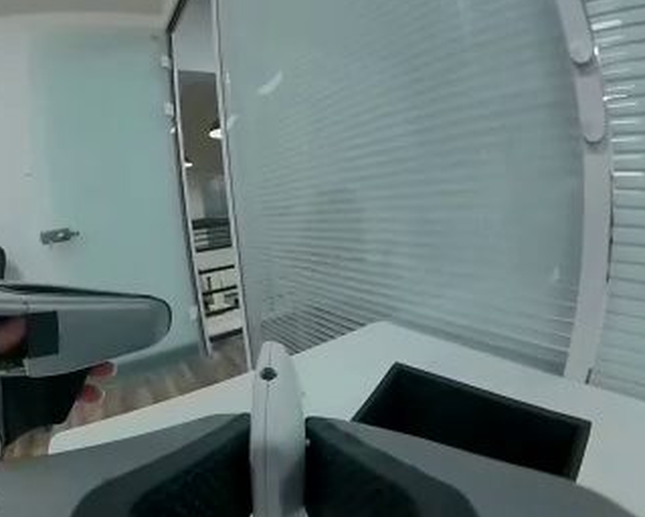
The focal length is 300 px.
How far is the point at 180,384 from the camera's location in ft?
5.669

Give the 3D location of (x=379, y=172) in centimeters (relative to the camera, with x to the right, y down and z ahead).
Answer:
(11.1, -16.7, 58.7)

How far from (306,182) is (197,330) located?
1.658 m

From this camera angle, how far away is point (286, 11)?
2.257 ft

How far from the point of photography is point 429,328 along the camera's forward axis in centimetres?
55.6

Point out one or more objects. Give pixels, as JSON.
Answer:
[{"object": "slim white remote control", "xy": [269, 380]}]

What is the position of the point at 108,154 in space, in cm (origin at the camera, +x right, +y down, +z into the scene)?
(-126.8, -64.6, 152.4)

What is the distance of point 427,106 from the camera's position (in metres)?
0.479

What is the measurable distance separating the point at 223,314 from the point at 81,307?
89.47 inches

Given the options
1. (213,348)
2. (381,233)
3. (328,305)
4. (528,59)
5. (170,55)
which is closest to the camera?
(528,59)

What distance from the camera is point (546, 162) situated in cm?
36.3

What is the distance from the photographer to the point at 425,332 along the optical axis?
0.564 metres

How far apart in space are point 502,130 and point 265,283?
2.744 feet

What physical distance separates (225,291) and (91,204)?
44.00 inches

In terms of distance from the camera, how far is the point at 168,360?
1.900m

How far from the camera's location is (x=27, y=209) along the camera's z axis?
4.151ft

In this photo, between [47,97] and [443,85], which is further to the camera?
[47,97]

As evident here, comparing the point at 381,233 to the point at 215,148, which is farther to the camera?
the point at 215,148
